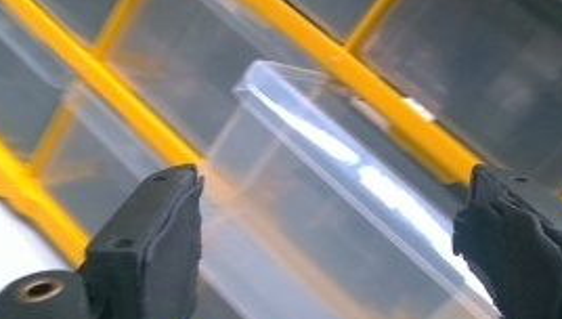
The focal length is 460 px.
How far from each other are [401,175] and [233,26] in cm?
11.1

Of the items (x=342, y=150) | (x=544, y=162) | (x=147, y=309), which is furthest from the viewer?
(x=544, y=162)

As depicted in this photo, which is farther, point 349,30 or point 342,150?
point 349,30

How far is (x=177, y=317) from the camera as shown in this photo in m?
0.085

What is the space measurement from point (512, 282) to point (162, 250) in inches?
2.52

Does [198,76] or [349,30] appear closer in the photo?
[349,30]

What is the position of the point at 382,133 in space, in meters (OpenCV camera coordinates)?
(0.048, -0.012, 0.214)

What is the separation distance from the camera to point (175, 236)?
8.2 centimetres

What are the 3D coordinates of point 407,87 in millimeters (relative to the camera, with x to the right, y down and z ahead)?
(60, -34, 215)

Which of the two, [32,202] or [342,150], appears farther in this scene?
[32,202]

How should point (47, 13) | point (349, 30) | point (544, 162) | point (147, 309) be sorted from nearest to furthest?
point (147, 309) → point (544, 162) → point (349, 30) → point (47, 13)

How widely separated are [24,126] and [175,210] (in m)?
0.270

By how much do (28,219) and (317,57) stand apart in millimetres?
227

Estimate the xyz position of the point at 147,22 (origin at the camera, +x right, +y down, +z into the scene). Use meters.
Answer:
(-0.075, -0.078, 0.262)

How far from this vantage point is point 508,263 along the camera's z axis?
8.5 cm

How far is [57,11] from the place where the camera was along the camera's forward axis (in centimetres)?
28.3

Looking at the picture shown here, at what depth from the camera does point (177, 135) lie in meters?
0.263

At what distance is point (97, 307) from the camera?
0.068m

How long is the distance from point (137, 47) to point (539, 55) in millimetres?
209

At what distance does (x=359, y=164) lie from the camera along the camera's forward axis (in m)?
0.147

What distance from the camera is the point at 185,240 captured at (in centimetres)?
8.8

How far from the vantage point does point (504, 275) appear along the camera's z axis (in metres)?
0.087

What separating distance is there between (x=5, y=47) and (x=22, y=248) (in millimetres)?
131
